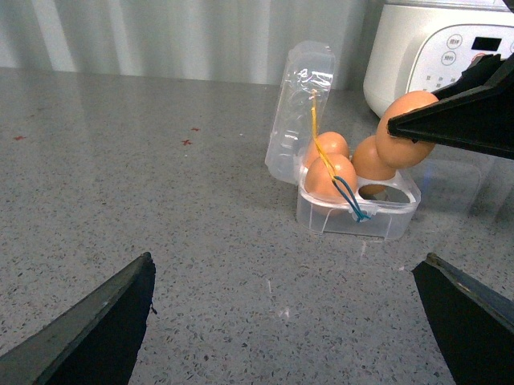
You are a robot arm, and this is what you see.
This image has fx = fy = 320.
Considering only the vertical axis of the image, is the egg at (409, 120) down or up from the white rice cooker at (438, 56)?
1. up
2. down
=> 2
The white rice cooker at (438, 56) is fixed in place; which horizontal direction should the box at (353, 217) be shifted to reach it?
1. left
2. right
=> 2
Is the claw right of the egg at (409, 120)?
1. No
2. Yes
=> 1
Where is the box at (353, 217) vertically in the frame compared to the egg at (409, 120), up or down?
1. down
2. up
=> 1
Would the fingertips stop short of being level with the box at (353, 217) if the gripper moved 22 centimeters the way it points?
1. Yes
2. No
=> 2
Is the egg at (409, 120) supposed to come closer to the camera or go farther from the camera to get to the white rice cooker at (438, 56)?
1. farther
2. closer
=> 1
